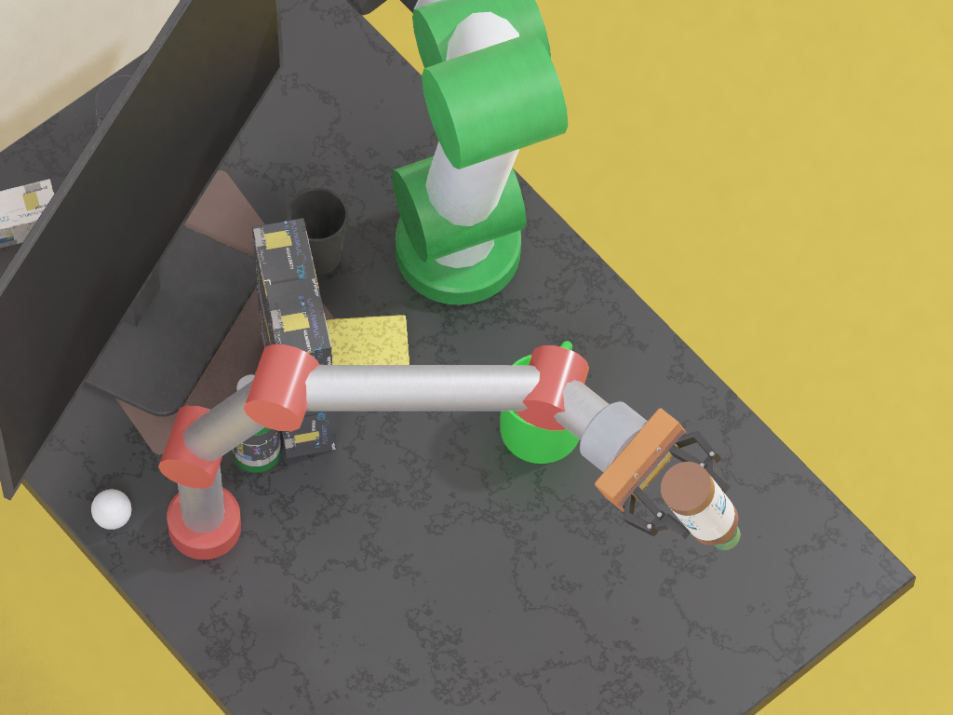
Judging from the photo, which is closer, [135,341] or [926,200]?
[135,341]

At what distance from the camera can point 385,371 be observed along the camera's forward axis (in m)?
3.825

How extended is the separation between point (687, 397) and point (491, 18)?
1.644 ft

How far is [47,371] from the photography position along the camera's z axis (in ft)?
13.141

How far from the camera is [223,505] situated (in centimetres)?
411.3

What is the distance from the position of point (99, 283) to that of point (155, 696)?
44.81 inches

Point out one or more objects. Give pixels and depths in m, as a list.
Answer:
- box (293, 317): 4.010 m
- bottle (701, 505): 3.713 m

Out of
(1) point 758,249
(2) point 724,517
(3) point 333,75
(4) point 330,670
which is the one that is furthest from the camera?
(1) point 758,249

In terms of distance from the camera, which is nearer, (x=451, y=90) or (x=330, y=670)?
(x=451, y=90)

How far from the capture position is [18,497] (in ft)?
17.011

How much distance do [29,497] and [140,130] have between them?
1.325m

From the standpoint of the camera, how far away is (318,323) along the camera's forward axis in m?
4.007

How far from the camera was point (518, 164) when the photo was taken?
5.435 metres

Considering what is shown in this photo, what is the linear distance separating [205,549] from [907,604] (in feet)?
4.364

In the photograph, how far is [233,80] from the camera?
4.174m

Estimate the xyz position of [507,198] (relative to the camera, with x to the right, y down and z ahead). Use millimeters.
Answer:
(33, -170, 4179)

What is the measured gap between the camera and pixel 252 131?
439.0 centimetres

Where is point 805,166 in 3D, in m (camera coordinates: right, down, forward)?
(0.460, -0.267, 5.439)
